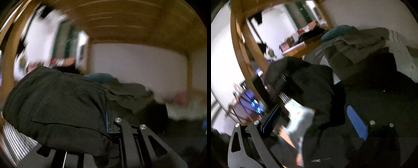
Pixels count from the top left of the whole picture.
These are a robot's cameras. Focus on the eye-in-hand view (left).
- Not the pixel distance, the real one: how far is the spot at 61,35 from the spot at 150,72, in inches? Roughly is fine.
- 88 in
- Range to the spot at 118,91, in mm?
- 582 mm
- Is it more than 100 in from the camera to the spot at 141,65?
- no
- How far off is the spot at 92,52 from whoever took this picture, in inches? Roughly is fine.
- 50 in
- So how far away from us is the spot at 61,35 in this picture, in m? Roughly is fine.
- 1.58 m
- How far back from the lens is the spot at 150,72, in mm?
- 1053 mm
